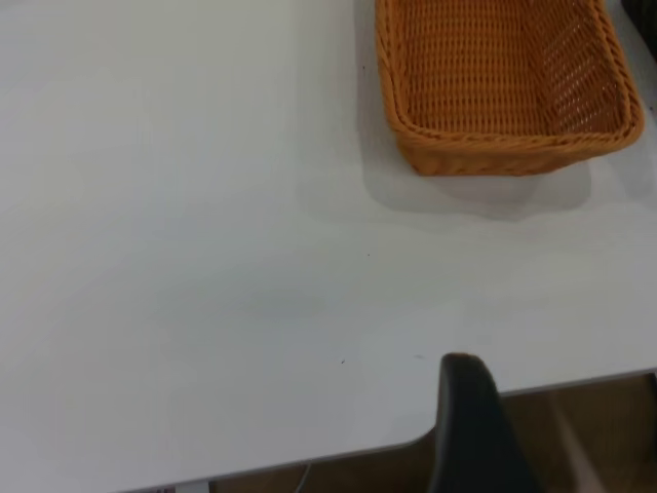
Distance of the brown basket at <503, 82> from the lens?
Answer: 59.3 centimetres
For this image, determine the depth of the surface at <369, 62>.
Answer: 61.0 centimetres
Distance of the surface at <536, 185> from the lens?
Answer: 55.9 centimetres
